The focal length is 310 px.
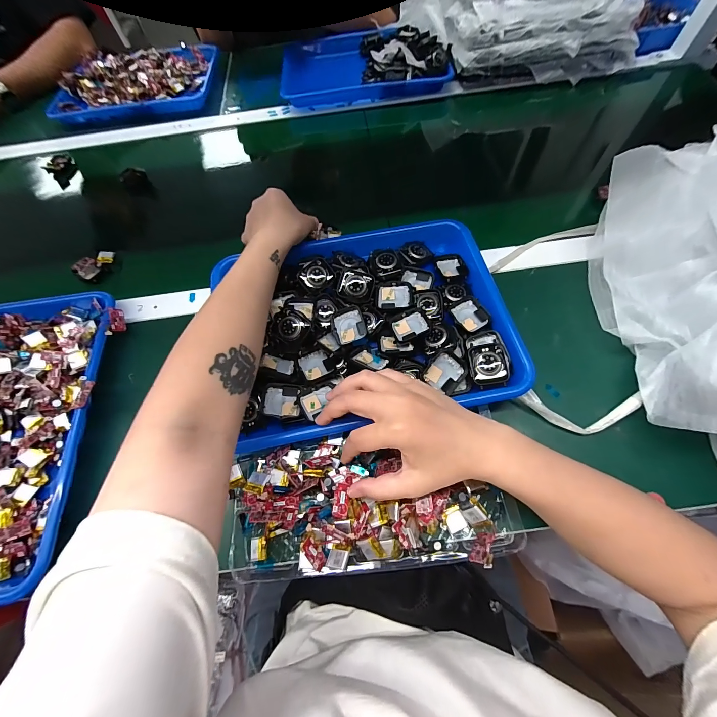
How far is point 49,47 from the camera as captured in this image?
72.0cm

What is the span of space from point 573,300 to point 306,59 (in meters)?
0.738

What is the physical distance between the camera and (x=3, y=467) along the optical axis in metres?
0.338

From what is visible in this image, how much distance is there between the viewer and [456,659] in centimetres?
24.3

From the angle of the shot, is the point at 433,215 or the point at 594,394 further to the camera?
the point at 433,215

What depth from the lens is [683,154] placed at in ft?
1.103

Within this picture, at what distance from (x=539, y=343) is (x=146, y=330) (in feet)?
1.621

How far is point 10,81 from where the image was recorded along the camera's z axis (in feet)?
2.262

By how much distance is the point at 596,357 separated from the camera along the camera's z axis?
0.350 meters

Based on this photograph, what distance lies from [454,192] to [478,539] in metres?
2.111

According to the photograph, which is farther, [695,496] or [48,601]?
[695,496]

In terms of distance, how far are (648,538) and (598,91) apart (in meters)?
0.779

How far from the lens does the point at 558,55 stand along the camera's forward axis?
558mm

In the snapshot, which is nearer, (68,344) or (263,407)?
(263,407)

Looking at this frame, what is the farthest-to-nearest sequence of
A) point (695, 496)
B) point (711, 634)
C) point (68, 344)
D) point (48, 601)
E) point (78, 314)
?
point (78, 314) > point (68, 344) > point (695, 496) > point (711, 634) > point (48, 601)

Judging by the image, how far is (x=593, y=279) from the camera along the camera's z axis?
390 mm

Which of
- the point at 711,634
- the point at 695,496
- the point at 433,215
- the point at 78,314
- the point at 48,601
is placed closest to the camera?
the point at 48,601

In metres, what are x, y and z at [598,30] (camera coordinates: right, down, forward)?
(0.412, -0.563, 0.537)

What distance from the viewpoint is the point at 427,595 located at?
34.1cm

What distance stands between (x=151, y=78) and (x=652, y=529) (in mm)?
1057

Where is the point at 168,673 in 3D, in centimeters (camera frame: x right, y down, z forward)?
(-8.2, 13.6, 13.6)

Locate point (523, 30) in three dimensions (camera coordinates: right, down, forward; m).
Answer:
(0.286, -0.570, 0.545)

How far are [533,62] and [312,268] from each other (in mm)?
601
